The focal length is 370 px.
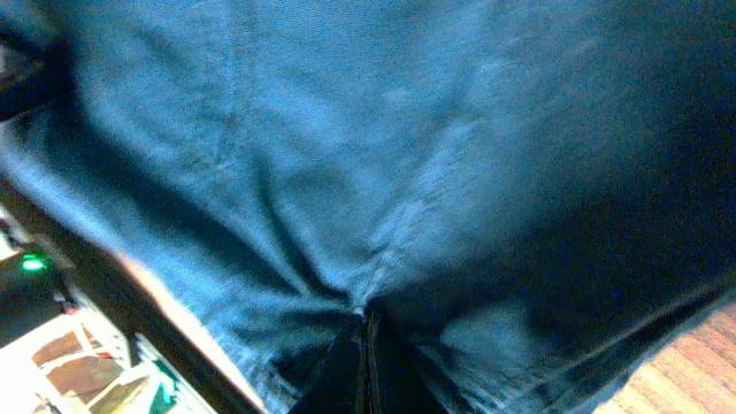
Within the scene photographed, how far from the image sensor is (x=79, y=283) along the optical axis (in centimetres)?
29.3

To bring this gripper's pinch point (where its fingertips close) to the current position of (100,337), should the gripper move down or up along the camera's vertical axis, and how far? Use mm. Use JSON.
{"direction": "down", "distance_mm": 72}

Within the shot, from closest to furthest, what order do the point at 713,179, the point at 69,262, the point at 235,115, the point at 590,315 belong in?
the point at 713,179
the point at 590,315
the point at 235,115
the point at 69,262

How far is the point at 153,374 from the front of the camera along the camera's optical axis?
29.9 cm

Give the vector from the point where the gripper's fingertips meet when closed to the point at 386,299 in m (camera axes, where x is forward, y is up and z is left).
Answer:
(0.018, 0.006, -0.007)

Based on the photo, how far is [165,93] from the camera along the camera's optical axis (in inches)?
5.78

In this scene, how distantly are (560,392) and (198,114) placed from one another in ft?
0.49

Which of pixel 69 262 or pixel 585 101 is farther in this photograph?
pixel 69 262

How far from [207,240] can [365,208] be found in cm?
8.0

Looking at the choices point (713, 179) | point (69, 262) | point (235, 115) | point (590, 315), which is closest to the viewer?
point (713, 179)

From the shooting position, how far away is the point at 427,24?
0.08 metres

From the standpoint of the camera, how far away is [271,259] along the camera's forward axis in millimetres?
137

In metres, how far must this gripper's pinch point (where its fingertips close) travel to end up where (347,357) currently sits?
0.02

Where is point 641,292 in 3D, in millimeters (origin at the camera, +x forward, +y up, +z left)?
(81, -19, -61)

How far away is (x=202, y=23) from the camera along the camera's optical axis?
0.12m

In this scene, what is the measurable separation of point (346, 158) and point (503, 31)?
0.05 meters

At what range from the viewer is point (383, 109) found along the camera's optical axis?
3.86 inches

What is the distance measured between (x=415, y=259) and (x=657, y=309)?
0.06 metres

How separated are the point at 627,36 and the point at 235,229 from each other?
132 millimetres

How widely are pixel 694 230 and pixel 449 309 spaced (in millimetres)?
58

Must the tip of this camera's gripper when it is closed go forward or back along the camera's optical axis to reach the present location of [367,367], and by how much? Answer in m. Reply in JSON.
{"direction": "back", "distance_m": 0.026}

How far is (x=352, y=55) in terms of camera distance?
0.319ft

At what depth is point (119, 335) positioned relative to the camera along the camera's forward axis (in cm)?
28.8

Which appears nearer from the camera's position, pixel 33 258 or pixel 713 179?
pixel 713 179

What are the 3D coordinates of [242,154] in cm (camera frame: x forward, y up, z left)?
(13.4, 1.8, 4.4)

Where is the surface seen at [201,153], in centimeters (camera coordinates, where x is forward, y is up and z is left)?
(14.7, 2.0, 6.4)
